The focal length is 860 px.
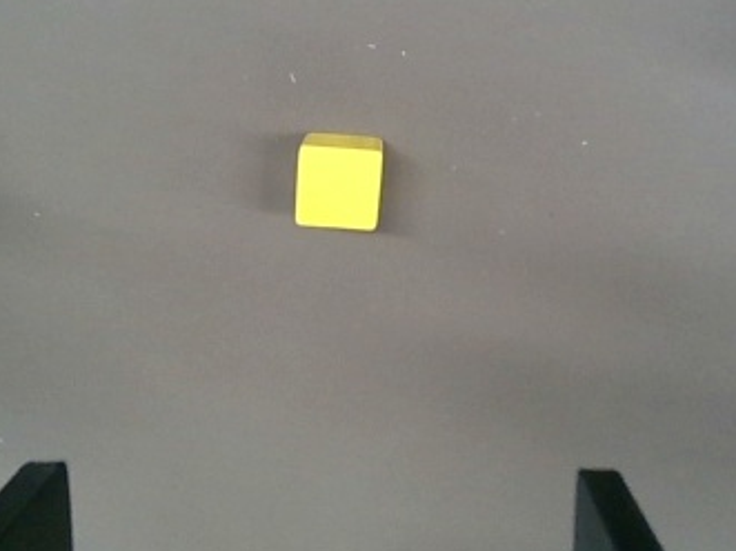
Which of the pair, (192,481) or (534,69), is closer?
(534,69)

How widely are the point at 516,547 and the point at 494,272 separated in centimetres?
21.4

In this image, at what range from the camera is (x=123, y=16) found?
20.90 inches

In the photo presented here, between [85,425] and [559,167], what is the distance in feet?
1.230

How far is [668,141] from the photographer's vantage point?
551 millimetres

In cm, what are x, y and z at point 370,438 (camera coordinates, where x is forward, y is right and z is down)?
(62.6, 0.2, 11.4)

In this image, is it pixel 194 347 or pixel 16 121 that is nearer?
pixel 16 121

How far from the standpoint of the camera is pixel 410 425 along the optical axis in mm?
622

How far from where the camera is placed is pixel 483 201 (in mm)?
567

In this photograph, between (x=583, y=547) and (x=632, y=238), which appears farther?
(x=632, y=238)

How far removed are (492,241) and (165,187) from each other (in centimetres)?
21.9

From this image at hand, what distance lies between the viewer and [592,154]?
0.555 meters

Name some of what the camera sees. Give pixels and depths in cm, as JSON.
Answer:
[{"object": "block", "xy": [339, 183], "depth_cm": 51.4}]

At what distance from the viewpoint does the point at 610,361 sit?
0.603m

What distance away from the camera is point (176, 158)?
56.1 cm

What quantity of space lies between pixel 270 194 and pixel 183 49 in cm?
10.8

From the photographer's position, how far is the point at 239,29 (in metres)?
0.533

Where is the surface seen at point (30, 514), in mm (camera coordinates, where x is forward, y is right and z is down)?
(139, -53, 37)
